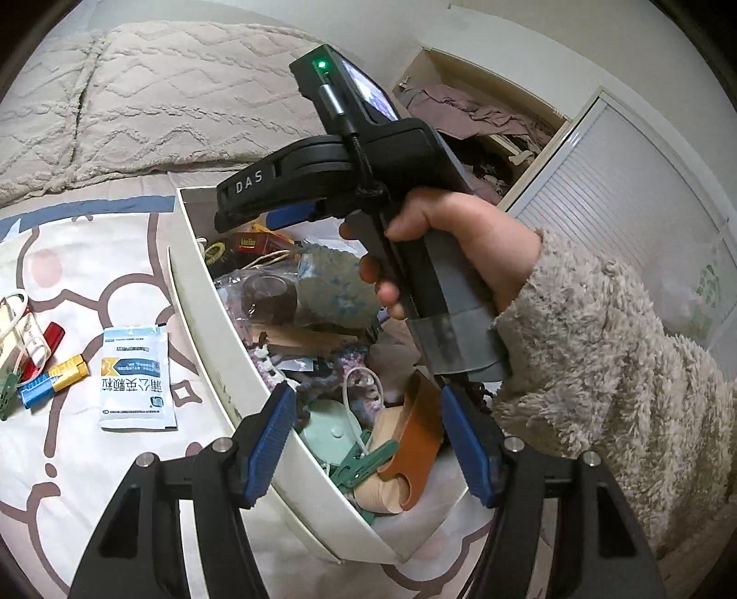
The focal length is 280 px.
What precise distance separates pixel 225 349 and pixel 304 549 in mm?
165

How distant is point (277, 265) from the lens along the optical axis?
0.25m

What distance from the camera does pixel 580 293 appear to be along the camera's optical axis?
100 millimetres

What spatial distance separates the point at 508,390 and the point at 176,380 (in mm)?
247

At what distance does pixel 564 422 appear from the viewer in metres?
0.11

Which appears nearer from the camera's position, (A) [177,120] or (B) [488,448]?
(B) [488,448]

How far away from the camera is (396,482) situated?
0.555 feet

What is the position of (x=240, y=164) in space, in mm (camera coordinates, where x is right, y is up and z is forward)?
(-263, 321, 492)

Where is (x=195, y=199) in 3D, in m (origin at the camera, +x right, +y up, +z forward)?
(-0.154, 0.107, 0.208)

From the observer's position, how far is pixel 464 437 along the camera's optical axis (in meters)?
0.08

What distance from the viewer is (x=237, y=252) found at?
0.853 ft

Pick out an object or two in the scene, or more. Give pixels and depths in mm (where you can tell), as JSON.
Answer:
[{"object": "white box", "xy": [203, 318], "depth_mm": 170}, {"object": "blue-yellow lighter", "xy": [54, 379]}, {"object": "green clothes peg", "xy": [364, 460], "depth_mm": 159}, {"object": "white sachet", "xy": [136, 377], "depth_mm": 170}, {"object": "orange holder", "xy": [415, 438], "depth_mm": 186}, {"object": "open wardrobe", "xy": [484, 120], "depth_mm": 891}]

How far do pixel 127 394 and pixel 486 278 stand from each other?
10.26 inches

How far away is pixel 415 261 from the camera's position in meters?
0.14

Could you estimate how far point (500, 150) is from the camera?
0.91 meters

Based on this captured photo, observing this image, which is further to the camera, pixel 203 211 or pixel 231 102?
pixel 231 102

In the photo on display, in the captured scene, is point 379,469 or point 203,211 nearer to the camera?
point 379,469

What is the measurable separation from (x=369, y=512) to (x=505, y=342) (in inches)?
5.76
